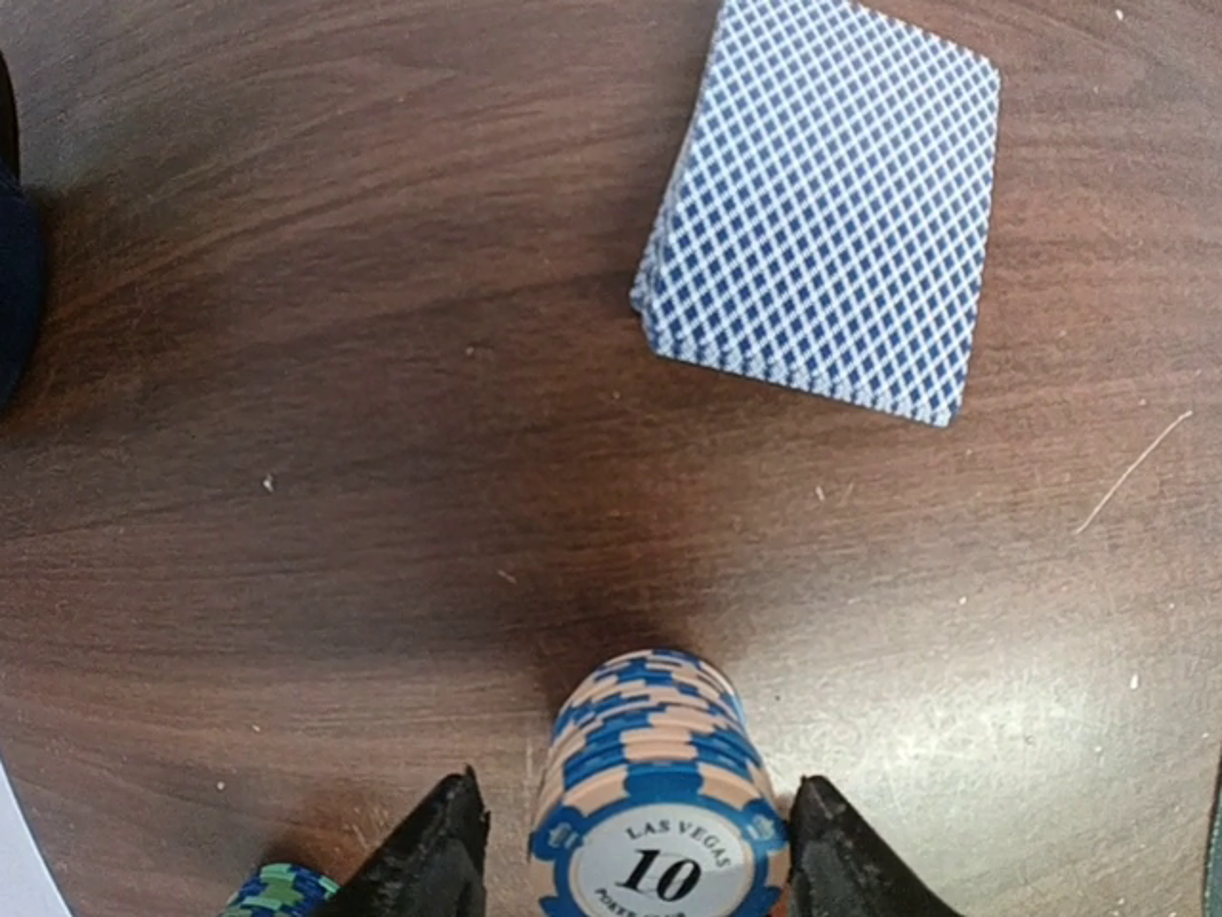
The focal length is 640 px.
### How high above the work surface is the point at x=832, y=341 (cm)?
1.7

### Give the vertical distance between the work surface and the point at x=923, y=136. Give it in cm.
1.7

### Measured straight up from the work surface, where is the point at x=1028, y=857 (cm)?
0.0

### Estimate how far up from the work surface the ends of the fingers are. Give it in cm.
4.2

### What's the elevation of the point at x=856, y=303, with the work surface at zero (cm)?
1.7

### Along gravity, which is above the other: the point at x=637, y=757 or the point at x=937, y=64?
point at x=637, y=757

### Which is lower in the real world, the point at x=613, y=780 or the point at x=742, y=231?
point at x=742, y=231

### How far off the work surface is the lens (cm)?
13.1

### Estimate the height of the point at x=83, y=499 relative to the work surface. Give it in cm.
0.0

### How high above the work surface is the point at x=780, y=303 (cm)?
1.7

